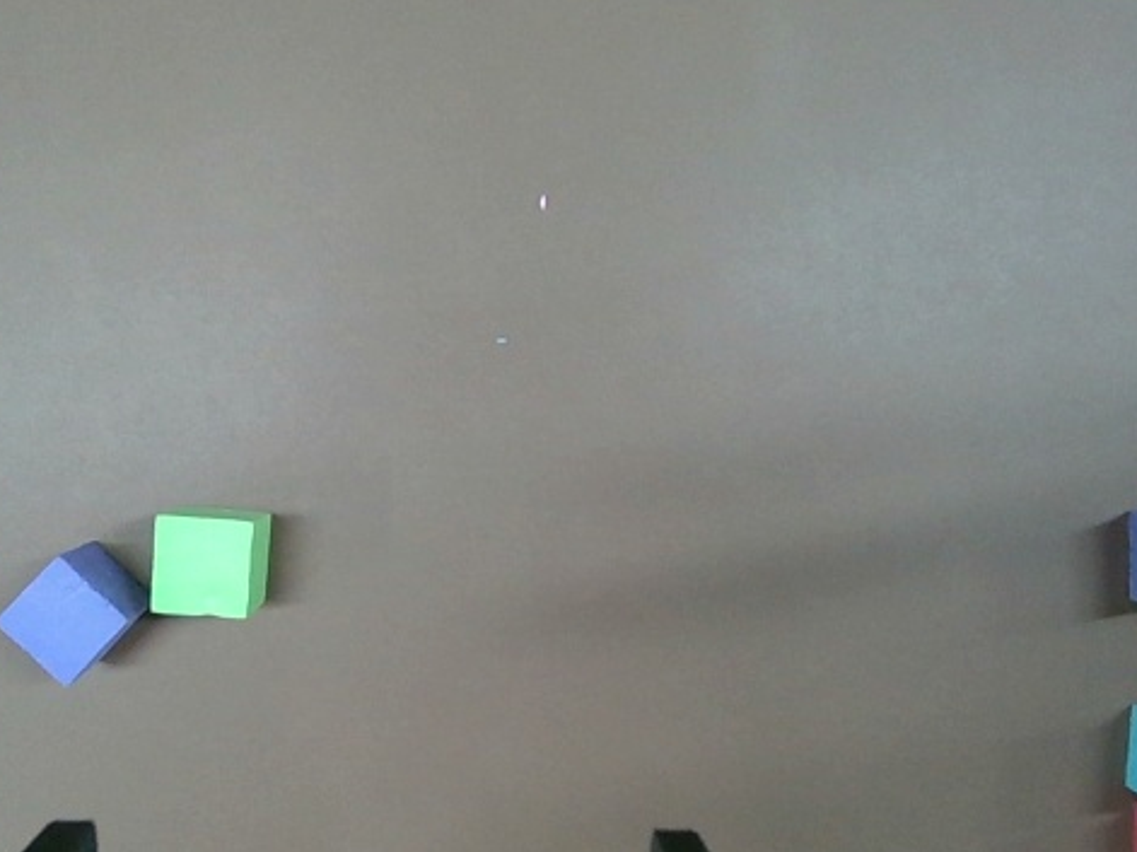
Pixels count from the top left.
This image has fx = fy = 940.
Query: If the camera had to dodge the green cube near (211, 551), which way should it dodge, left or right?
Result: right
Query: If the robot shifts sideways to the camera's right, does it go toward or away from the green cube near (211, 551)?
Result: away from
